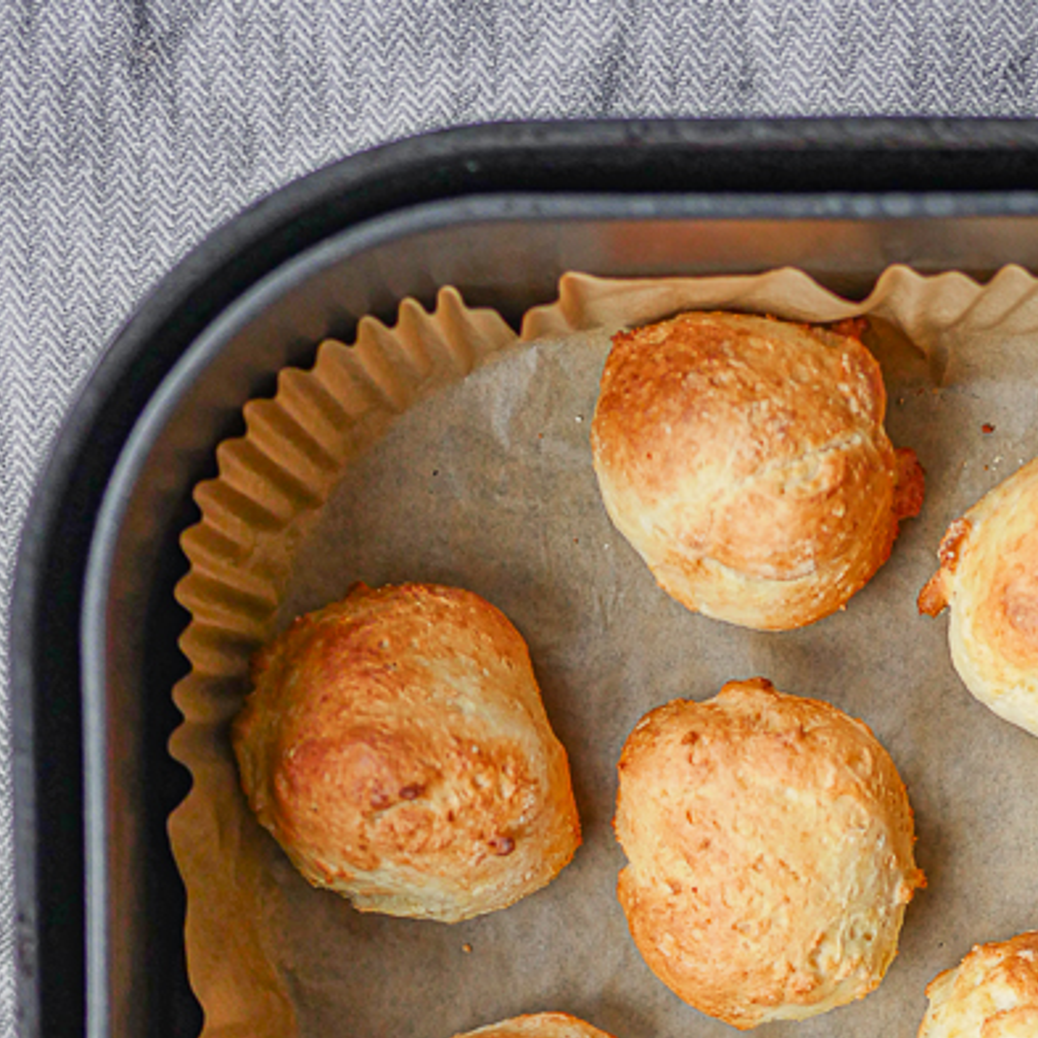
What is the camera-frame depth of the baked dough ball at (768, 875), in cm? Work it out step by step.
Edge pixels: (750, 678), (750, 1029)
Real size parallel to the image plane ~ 6.0 cm
Size in pixels = 1029 - 678 = 351 px
Focal length ~ 3450 px
Depth = focal length * real size / size in pixels = 3450 * 6.0 / 351 = 59.0 cm
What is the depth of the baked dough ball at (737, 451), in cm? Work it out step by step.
Edge pixels: (595, 469), (922, 469)
Real size parallel to the image plane ~ 5.5 cm
Size in pixels = 922 - 595 = 327 px
Depth = focal length * real size / size in pixels = 3450 * 5.5 / 327 = 58.0 cm
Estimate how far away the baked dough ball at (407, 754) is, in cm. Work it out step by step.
Edge pixels: (234, 752), (565, 752)
Real size parallel to the image plane ~ 5.6 cm
Size in pixels = 565 - 234 = 331 px
Depth = focal length * real size / size in pixels = 3450 * 5.6 / 331 = 58.4 cm
